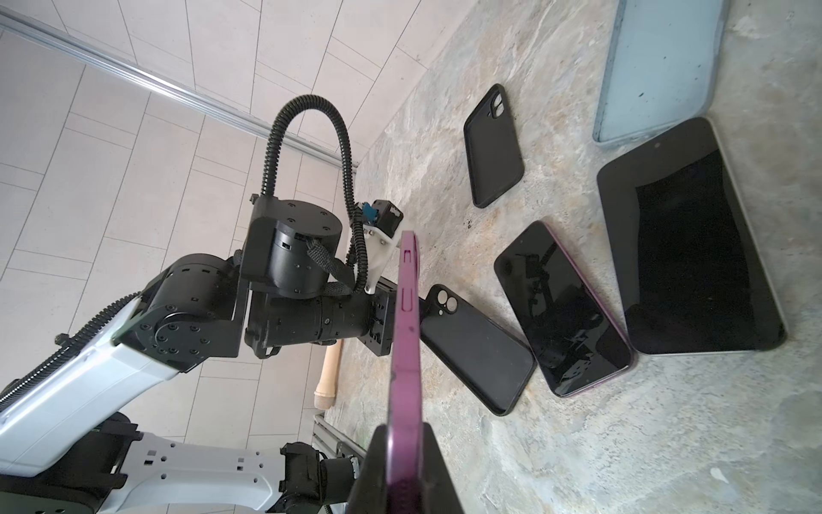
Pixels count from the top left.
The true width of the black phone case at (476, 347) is 83 millimeters.
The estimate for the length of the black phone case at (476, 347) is 170 millimeters.
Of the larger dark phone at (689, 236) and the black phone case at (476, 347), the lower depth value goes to the larger dark phone.
